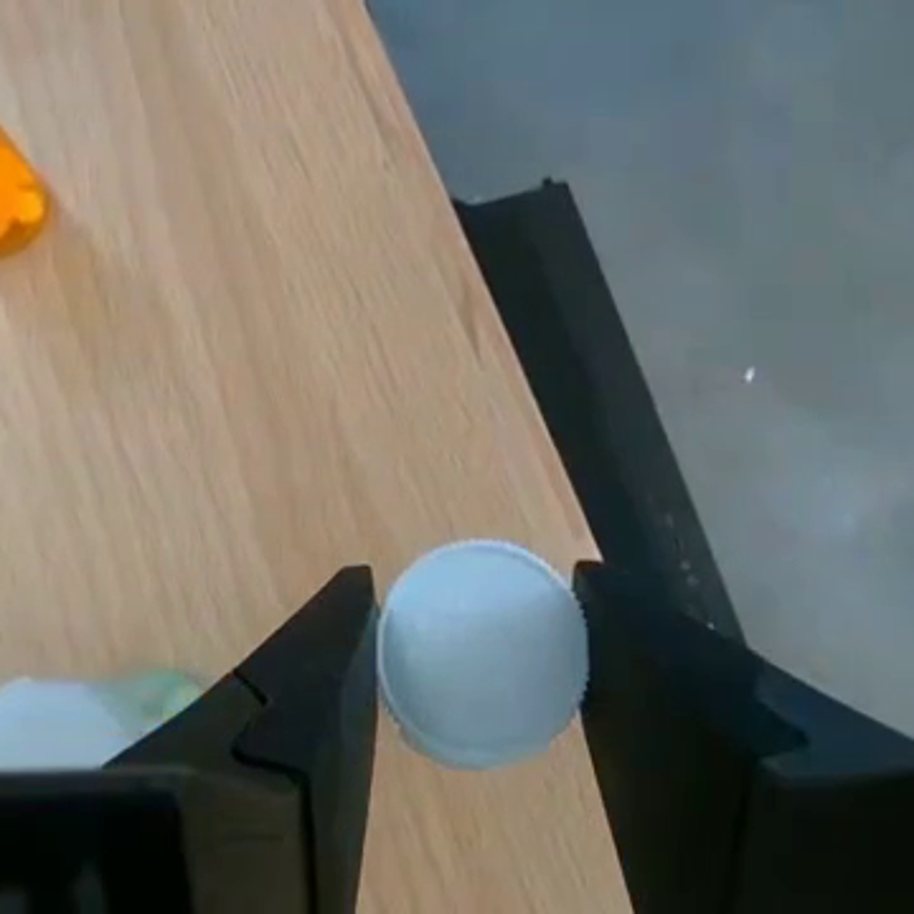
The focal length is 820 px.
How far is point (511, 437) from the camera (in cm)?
17.5
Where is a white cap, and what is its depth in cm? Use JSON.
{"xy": [483, 633], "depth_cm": 9.6}
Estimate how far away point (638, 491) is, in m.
0.684
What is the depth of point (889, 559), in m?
1.190
